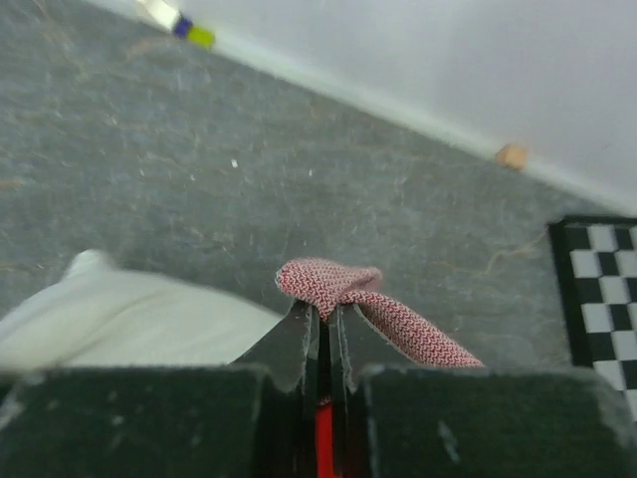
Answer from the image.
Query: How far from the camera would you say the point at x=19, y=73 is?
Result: 540 mm
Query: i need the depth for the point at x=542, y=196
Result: 620 mm
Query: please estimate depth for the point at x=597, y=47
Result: 445 mm
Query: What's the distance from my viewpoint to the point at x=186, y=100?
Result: 568 mm
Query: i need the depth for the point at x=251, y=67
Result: 600 mm
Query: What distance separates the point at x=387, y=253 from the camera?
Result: 552 mm
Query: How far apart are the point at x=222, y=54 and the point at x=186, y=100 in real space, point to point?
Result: 89 mm
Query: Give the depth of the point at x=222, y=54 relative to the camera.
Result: 597 mm
